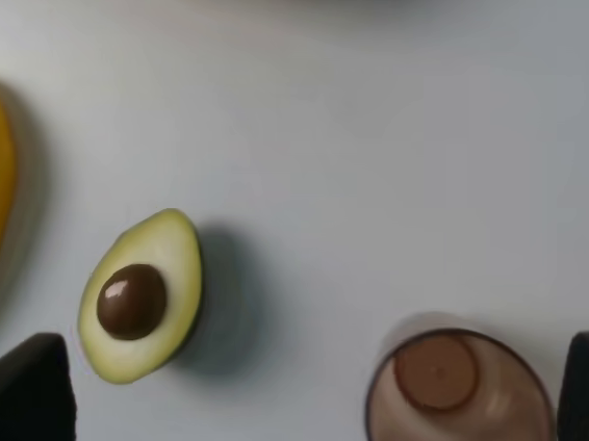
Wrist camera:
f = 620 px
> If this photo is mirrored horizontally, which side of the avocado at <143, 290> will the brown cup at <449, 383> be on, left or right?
left
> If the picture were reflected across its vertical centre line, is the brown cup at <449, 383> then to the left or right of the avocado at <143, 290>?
left
